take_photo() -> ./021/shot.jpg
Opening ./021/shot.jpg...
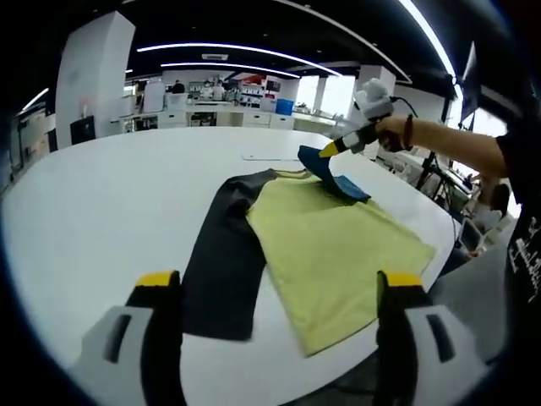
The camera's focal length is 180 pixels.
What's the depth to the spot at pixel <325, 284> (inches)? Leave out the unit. 8.4
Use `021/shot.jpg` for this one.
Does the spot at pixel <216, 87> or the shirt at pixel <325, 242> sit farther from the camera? spot at pixel <216, 87>
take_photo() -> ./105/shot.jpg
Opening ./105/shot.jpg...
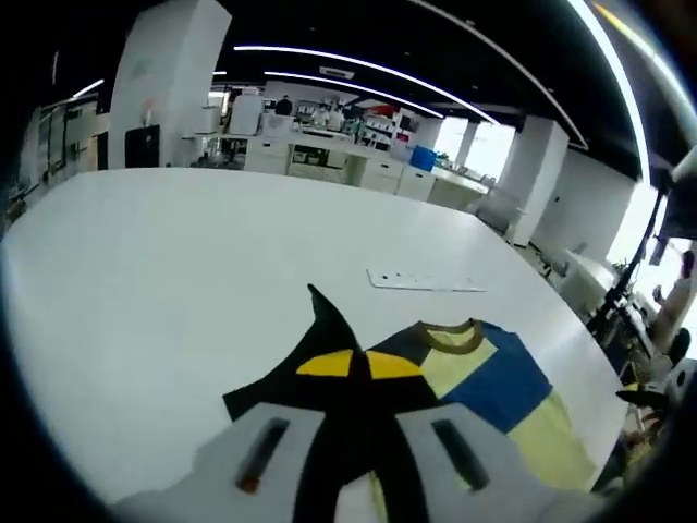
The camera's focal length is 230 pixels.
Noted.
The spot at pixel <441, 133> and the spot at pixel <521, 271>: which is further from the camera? spot at pixel <441, 133>
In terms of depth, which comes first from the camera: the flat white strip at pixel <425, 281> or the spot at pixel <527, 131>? flat white strip at pixel <425, 281>
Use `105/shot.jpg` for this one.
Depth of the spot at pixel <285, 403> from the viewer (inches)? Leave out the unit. 2.6
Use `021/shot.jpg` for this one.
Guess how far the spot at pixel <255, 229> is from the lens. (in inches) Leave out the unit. 10.9
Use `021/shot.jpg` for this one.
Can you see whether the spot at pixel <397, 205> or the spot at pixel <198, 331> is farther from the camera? spot at pixel <397, 205>
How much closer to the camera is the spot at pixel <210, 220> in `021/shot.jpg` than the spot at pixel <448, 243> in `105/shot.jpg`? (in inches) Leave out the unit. 15.4
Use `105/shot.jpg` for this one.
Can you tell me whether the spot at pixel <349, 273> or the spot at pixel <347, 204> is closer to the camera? spot at pixel <349, 273>
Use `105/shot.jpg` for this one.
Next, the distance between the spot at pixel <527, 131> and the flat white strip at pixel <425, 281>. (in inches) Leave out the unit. 187.1
